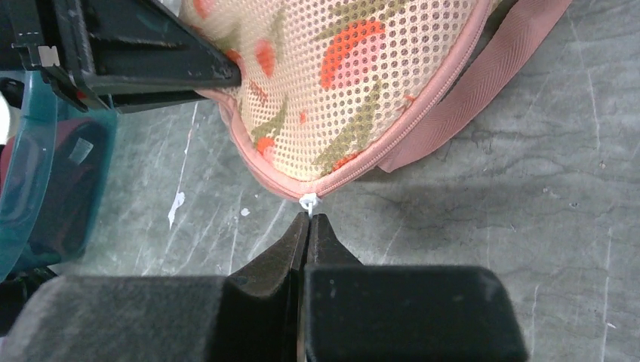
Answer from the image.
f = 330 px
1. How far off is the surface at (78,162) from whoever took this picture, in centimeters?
34.0 centimetres
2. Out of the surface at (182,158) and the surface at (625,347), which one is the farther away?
The surface at (182,158)
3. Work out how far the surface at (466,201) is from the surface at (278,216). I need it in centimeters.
11.6 centimetres
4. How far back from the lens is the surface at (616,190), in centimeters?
12.8 centimetres
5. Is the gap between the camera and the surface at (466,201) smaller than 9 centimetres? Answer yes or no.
No
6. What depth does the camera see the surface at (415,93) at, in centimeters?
11.7 centimetres
